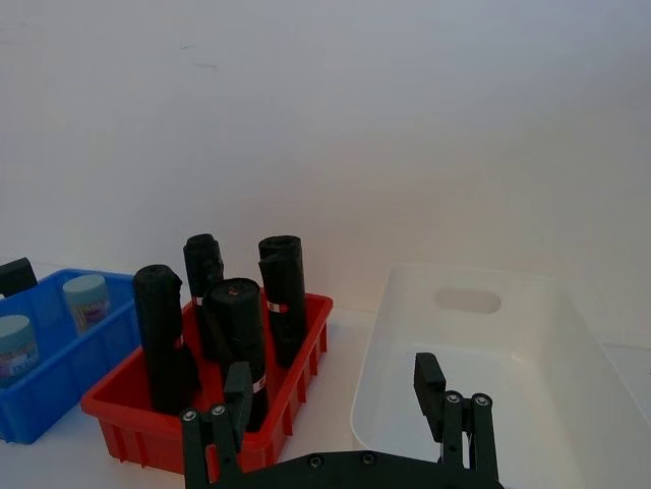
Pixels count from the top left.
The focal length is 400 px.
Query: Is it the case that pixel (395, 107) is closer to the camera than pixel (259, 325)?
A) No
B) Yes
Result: A
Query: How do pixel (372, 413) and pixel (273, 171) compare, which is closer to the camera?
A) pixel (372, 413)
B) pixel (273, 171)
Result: A
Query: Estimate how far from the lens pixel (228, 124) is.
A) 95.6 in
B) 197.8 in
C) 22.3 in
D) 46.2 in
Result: C
